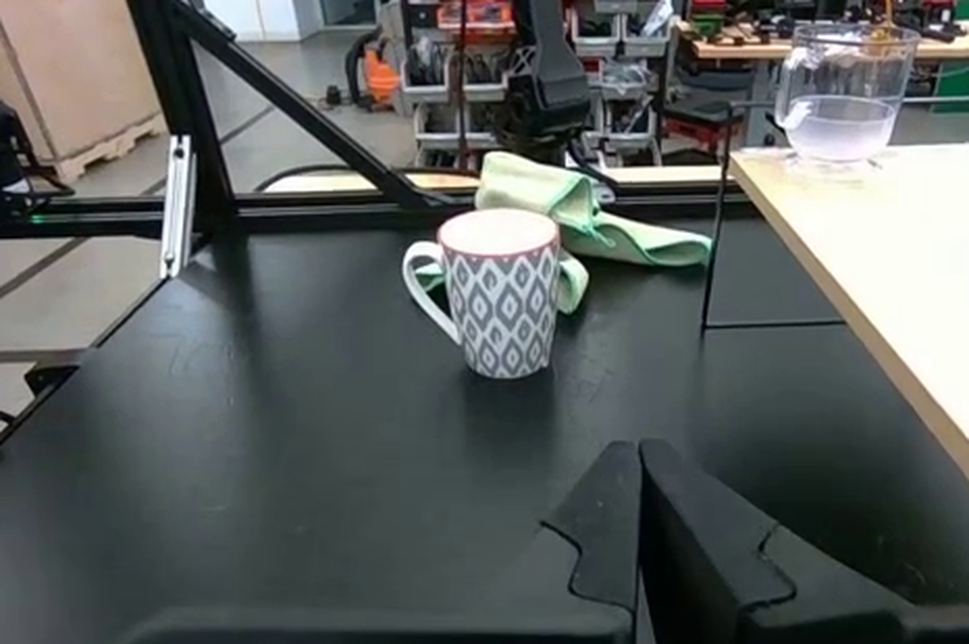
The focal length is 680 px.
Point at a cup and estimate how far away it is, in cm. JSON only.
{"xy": [493, 248], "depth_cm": 44.6}
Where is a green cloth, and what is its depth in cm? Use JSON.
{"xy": [531, 185], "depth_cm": 62.1}
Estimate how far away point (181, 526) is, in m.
0.380
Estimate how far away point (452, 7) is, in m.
2.322
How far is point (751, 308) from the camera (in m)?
0.589
